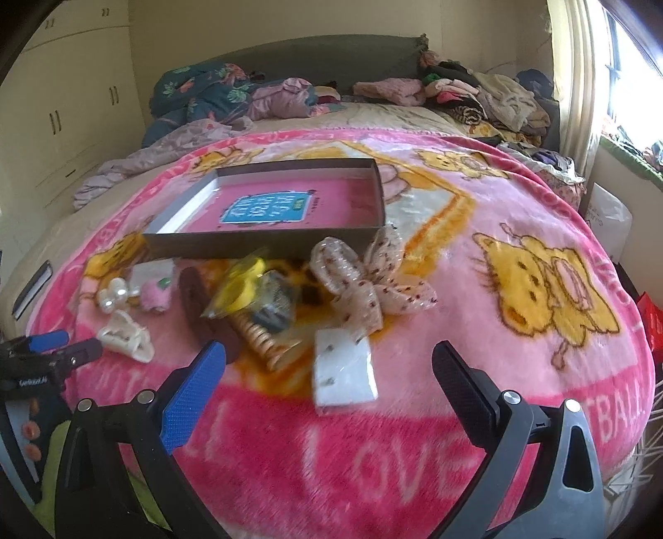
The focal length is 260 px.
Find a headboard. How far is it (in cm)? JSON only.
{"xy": [314, 57], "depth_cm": 145.6}
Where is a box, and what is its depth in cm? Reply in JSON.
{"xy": [267, 241], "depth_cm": 24.8}
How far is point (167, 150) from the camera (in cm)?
82.7
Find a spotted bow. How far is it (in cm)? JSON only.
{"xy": [365, 290], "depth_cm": 18.5}
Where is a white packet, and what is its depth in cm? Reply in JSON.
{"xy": [343, 375], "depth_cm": 16.6}
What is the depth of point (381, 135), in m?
0.647
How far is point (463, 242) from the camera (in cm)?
26.3
